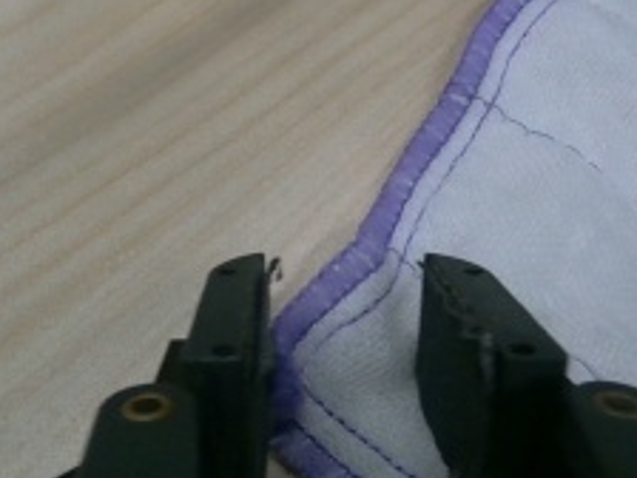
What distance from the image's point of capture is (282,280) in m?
0.120

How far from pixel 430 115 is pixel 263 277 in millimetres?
66

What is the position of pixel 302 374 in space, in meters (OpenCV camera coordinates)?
(-0.003, 0.025, 0.112)

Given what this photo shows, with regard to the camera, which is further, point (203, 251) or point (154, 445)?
point (203, 251)

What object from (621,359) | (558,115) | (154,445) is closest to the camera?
(154,445)

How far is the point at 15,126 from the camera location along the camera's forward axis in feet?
0.424

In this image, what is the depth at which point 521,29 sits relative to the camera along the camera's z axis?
6.01 inches

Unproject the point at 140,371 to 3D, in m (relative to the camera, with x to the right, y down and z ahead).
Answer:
(-0.032, 0.024, 0.110)

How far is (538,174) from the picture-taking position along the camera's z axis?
0.446 ft

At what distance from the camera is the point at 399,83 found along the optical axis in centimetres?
14.3

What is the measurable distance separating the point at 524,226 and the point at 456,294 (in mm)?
52

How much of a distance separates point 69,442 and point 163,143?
6.2 cm

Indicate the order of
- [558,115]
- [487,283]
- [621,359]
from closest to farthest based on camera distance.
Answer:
1. [487,283]
2. [621,359]
3. [558,115]

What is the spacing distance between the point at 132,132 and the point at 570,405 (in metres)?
0.102

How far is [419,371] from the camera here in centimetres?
11.1

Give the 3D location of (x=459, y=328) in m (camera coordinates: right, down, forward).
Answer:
(0.018, 0.012, 0.080)

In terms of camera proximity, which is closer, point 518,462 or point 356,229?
point 518,462

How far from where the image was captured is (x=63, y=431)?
4.11 inches

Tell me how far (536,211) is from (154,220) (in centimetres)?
7.9

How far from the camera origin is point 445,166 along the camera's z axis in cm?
13.4

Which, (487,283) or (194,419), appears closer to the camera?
(194,419)

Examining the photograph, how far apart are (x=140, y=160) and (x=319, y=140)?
38 mm

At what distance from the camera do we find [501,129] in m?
0.140
